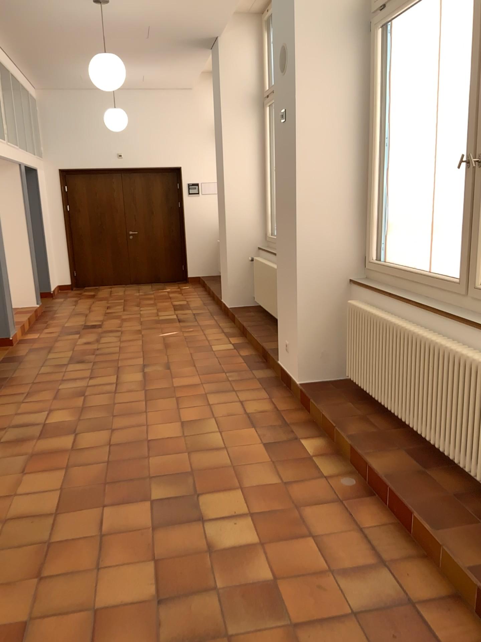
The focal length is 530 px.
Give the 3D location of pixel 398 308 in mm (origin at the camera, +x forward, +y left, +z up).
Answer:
(3467, -1031, 35)

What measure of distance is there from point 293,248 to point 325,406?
127cm

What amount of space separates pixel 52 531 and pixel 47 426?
135 centimetres

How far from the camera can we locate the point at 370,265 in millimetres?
4070

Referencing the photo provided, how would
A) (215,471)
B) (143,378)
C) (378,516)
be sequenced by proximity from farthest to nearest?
(143,378) → (215,471) → (378,516)

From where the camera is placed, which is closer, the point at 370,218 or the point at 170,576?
the point at 170,576

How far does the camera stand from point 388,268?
3879mm

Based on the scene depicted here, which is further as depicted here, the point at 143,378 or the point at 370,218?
the point at 143,378

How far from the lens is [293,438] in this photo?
141 inches

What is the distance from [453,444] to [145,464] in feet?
5.83

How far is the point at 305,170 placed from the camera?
4.01m

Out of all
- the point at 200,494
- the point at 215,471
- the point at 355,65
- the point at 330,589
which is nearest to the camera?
the point at 330,589

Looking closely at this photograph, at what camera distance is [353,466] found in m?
3.14

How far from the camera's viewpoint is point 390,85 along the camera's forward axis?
3.96 metres

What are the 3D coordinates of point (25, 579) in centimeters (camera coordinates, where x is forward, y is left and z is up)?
(231, 93, -115)

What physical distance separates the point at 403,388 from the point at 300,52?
8.11ft

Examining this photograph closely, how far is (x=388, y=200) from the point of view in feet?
13.7

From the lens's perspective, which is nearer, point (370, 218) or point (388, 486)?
point (388, 486)

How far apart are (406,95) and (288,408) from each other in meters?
2.51

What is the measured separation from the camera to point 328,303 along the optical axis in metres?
4.22

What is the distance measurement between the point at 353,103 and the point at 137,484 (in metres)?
3.02

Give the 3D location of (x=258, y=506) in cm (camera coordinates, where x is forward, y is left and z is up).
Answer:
(279, -10, -100)

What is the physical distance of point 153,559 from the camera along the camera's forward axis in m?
2.41
